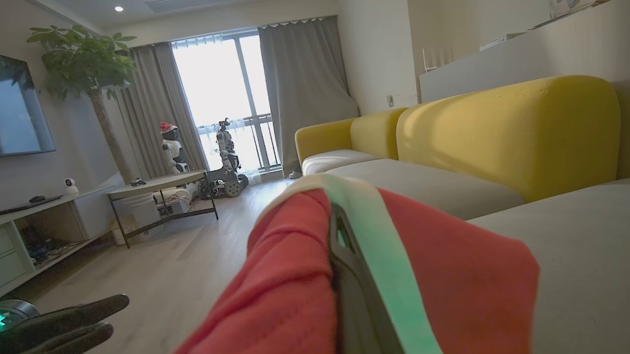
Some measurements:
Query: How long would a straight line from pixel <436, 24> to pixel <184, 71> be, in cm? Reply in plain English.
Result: From pixel <436, 24> to pixel <184, 71> it is 315.2 cm.
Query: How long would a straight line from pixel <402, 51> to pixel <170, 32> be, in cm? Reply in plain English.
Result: From pixel <402, 51> to pixel <170, 32> it is 302.3 cm.
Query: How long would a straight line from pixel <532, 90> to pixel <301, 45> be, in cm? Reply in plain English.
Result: From pixel <532, 90> to pixel <301, 45> it is 325.5 cm.
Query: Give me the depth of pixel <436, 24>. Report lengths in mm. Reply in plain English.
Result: Pixel <436, 24> has a depth from the camera of 1927 mm.
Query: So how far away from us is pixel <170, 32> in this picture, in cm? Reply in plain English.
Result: From where the picture was taken, pixel <170, 32> is about 342.8 cm away.
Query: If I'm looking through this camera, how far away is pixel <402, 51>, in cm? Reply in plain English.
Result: Looking through the camera, pixel <402, 51> is about 207.8 cm away.
